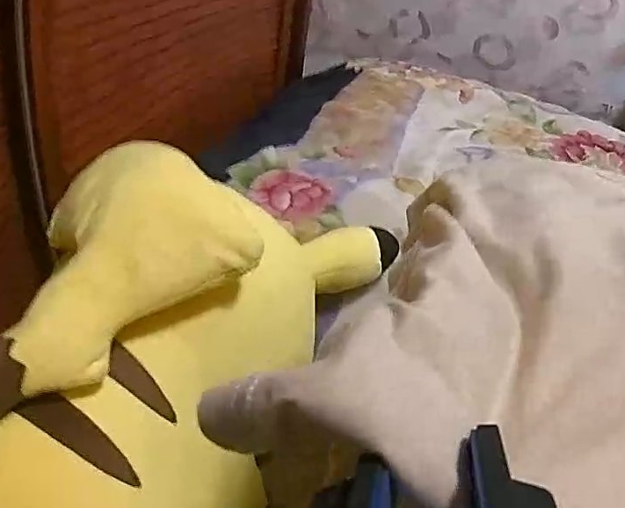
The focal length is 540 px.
Prompt: Which one is more distant from the lens: the spot at column 45, row 477 or the spot at column 290, row 31?
Response: The spot at column 290, row 31

Prompt: Which one is more distant from the lens: the spot at column 396, row 450 or the spot at column 140, row 159?
Response: The spot at column 140, row 159

Prompt: Which one is more distant from the lens: the spot at column 405, row 94 or the spot at column 71, row 97?
Response: The spot at column 405, row 94

Prompt: Check: the spot at column 252, row 60 nearer than 600 millimetres to camera? Answer yes or no.
Response: No

